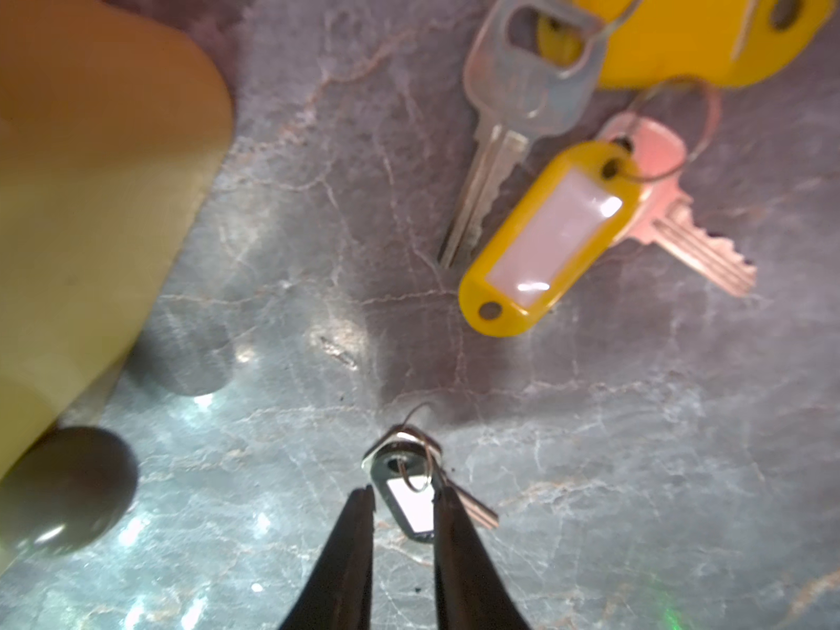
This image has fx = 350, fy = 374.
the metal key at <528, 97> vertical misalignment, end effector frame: Up 9 centimeters.
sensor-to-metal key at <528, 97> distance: 7 centimeters.
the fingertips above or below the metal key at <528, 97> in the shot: Below.
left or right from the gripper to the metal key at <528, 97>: Right.
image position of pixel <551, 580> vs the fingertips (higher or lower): Lower.
